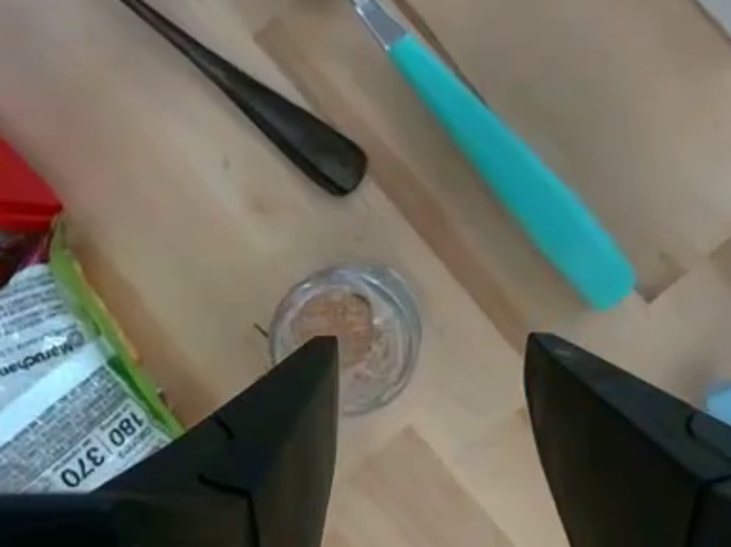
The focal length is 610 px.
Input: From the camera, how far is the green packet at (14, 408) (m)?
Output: roughly 0.177 metres
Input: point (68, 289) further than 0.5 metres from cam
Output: no
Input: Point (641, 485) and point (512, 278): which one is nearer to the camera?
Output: point (641, 485)
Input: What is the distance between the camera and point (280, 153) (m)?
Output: roughly 0.211 metres
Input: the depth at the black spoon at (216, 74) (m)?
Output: roughly 0.207 metres
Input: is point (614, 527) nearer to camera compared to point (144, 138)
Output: yes
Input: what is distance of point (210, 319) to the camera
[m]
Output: roughly 0.217 metres
